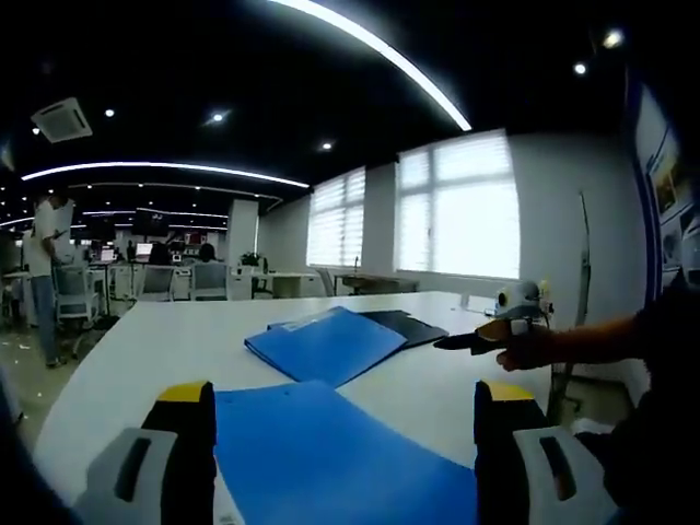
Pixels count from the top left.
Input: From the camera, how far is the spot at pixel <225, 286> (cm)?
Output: 248.0
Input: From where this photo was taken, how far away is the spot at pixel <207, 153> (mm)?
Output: 3130
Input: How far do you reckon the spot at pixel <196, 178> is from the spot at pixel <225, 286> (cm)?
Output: 336.3
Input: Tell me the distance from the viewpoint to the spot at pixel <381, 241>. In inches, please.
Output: 134.9
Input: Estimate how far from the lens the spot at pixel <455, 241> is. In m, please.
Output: 2.507
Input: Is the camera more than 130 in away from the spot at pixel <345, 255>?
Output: yep
